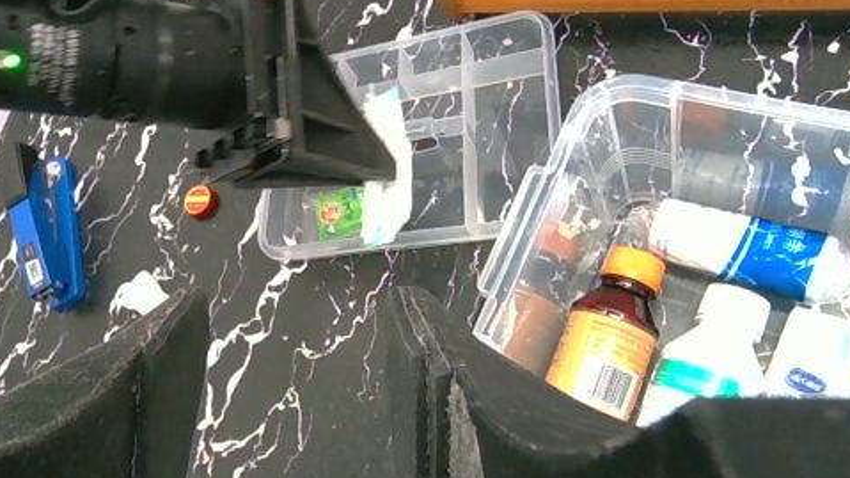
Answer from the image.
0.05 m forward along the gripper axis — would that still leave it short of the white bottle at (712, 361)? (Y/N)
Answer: Y
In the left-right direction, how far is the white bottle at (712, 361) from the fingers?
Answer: right 18.3 cm
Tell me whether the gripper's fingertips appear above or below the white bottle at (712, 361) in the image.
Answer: above
